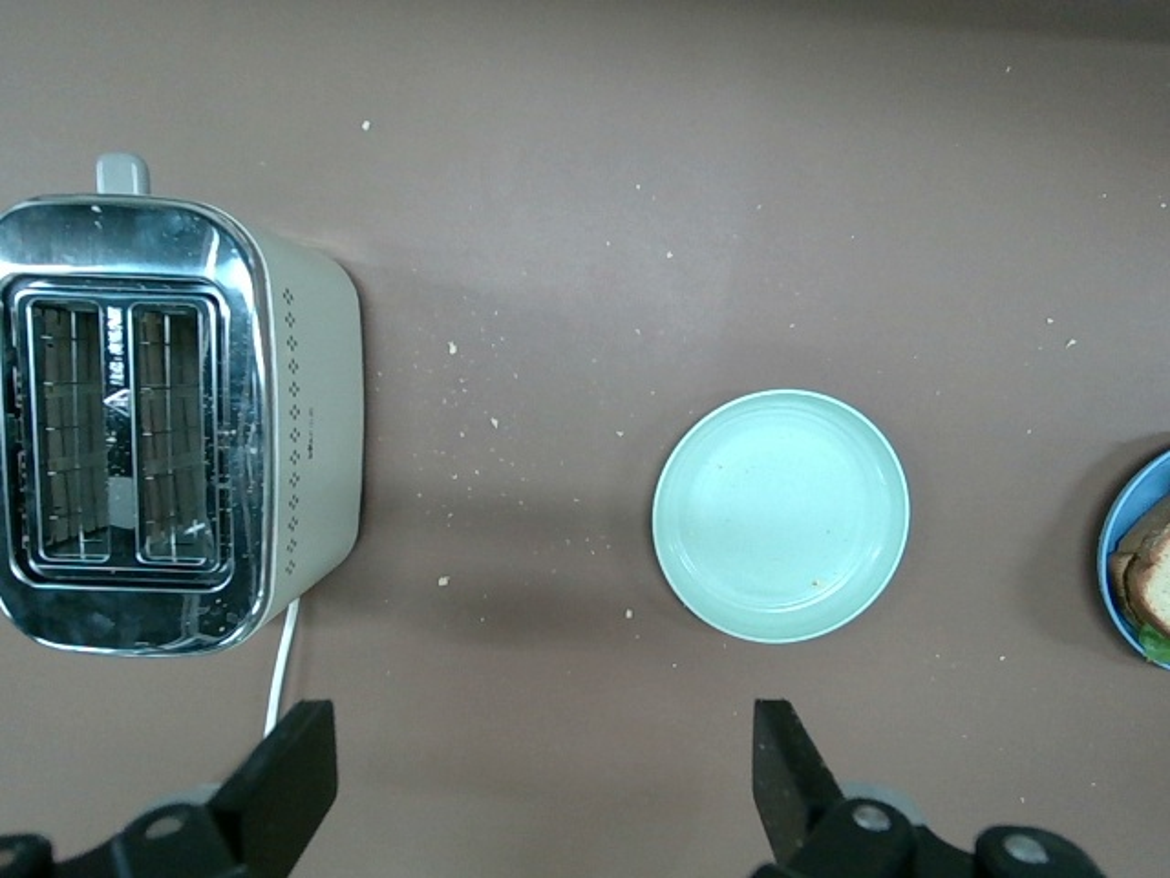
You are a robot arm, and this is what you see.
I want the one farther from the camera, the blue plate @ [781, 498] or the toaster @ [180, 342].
blue plate
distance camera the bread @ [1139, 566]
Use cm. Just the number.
53.5
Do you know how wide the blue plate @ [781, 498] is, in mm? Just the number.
199
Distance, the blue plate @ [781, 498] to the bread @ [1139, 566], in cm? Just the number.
27.4
